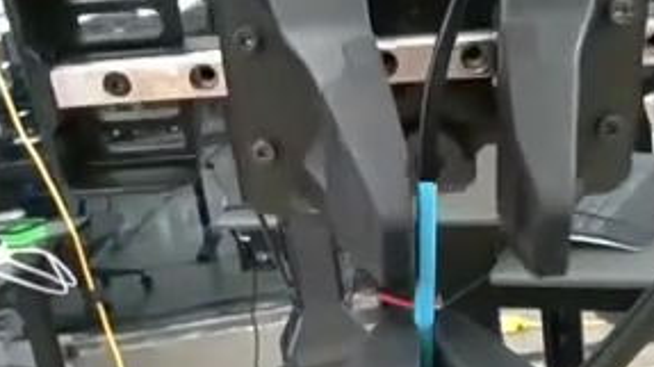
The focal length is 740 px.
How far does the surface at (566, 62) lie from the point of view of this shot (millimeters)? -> ~122 mm.
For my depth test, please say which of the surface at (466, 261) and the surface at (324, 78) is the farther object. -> The surface at (466, 261).
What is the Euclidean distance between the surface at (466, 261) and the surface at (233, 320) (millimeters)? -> ~2694 mm.
